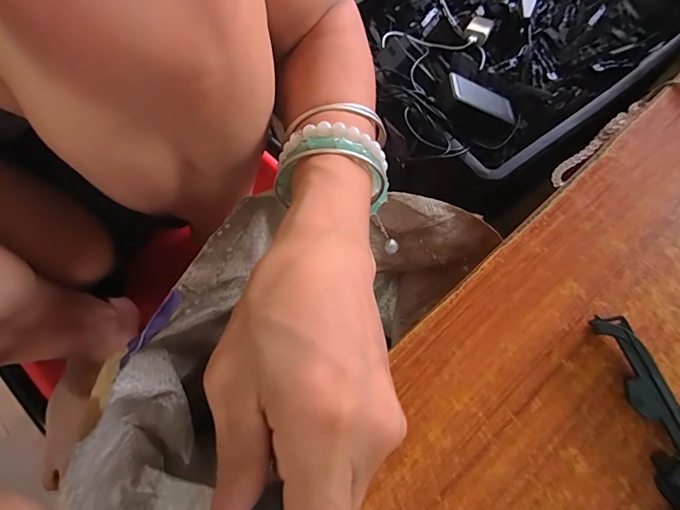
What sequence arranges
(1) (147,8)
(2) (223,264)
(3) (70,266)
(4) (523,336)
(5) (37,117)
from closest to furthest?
(1) (147,8) → (5) (37,117) → (4) (523,336) → (2) (223,264) → (3) (70,266)

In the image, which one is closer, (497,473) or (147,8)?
(147,8)

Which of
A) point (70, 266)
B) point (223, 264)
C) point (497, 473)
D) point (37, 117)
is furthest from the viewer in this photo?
point (70, 266)

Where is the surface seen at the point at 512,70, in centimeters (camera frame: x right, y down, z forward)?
(29.4, -31.5, 71.9)

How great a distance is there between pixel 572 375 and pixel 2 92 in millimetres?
285

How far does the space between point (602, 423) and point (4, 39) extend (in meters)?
0.30

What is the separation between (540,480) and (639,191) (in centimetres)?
17.6

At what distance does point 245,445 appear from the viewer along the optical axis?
0.13 metres

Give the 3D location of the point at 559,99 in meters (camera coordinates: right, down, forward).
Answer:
(0.361, -0.257, 0.694)

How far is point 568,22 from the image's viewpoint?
76.7cm

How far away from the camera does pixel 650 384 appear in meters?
0.20

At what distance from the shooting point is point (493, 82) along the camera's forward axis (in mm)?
668

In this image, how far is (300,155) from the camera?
0.675ft

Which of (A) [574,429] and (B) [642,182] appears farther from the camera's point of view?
(B) [642,182]

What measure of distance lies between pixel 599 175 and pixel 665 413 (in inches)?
5.39

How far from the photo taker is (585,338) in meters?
0.23

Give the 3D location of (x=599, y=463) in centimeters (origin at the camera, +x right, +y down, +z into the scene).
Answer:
(12.5, 10.0, 20.3)

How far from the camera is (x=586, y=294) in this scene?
23.3 cm

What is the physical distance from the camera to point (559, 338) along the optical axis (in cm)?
22.5

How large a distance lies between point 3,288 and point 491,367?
0.825 ft

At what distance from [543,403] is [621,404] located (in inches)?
1.52

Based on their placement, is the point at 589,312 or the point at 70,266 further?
the point at 70,266

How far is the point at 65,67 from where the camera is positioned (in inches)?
5.26
